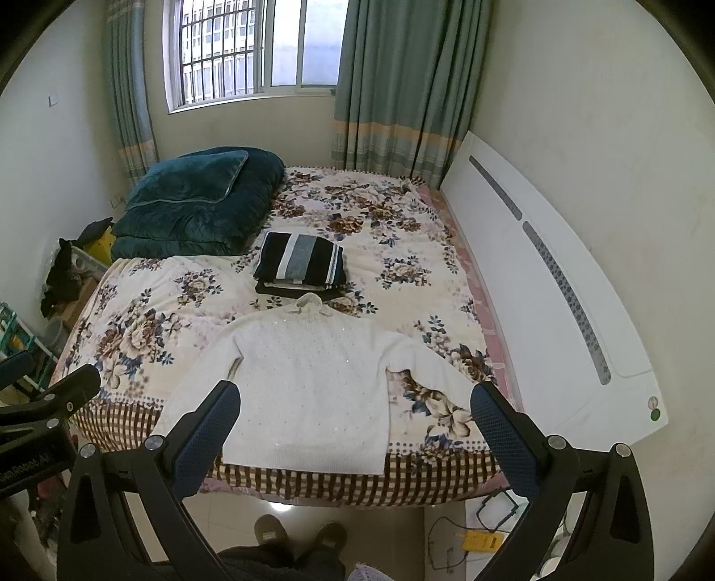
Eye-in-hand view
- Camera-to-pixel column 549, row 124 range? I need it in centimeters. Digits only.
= 68.2
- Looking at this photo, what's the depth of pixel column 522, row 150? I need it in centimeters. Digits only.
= 89.1
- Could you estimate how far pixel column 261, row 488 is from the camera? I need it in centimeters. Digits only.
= 54.6
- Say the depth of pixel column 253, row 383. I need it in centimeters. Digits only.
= 69.6
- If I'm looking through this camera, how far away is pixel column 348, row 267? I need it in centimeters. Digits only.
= 103.3
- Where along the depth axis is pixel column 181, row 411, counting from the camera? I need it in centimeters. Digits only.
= 60.1
